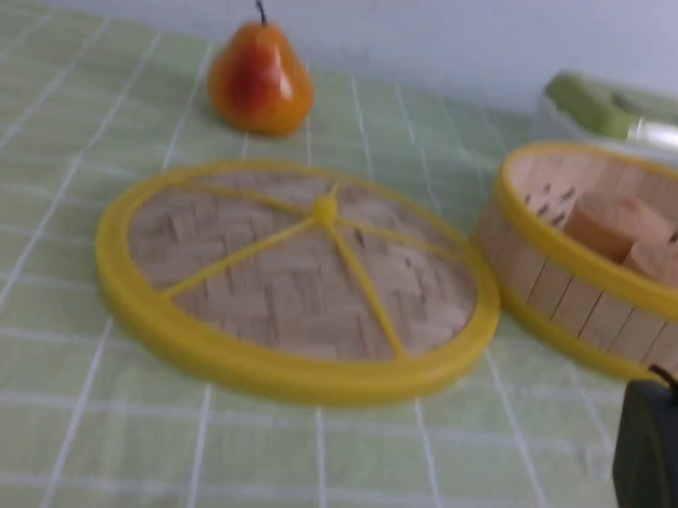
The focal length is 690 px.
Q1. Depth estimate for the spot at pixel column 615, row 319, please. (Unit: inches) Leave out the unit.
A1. 14.2

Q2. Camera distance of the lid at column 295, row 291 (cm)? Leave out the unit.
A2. 33.6

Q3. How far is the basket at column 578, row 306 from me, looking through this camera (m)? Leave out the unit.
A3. 0.370

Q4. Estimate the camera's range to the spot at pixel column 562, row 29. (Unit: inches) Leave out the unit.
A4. 28.5

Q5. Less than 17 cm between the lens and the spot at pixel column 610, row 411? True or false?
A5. False

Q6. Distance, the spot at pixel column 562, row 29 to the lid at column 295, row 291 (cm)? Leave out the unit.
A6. 53.2

